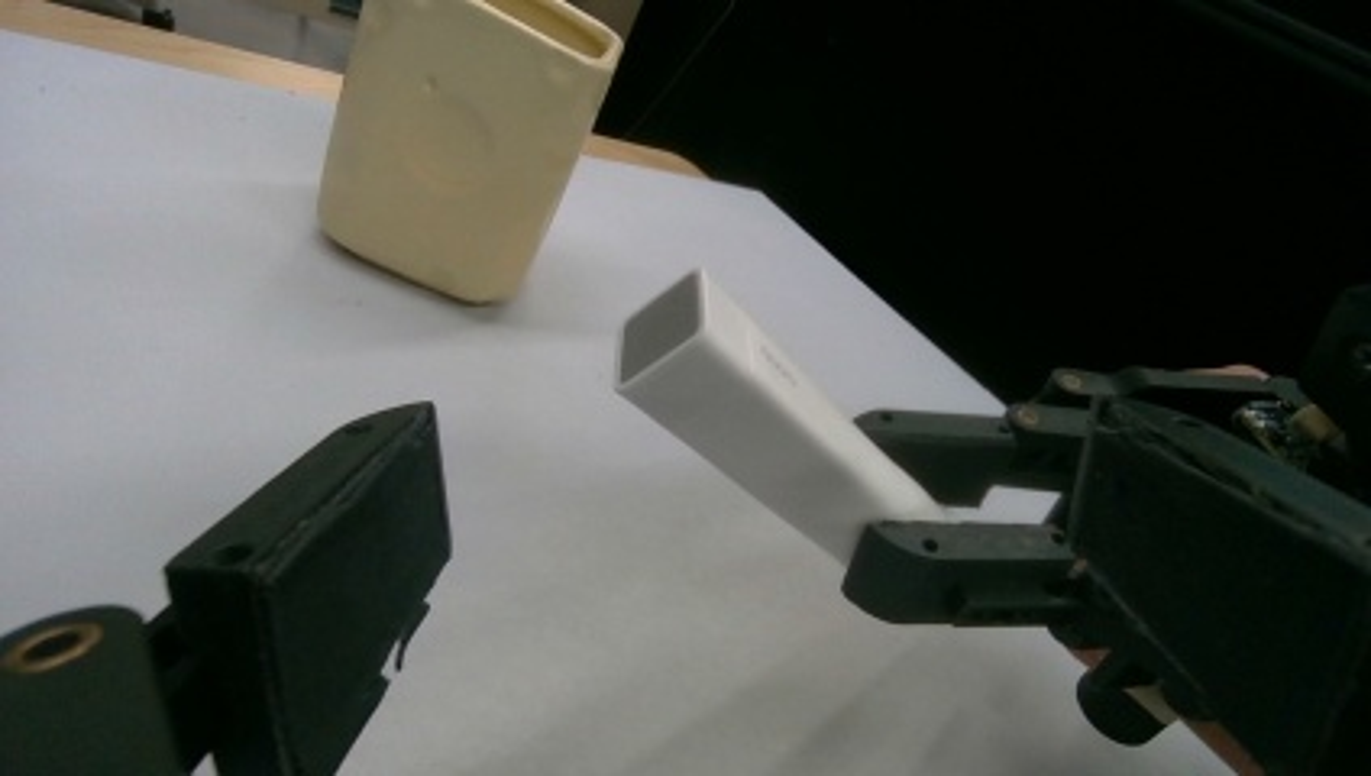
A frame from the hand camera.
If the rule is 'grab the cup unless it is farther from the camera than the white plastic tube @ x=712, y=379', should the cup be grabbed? no
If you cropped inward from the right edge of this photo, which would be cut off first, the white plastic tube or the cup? the white plastic tube
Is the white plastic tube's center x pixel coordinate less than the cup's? no
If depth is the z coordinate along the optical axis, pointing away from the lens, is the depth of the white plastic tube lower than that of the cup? yes
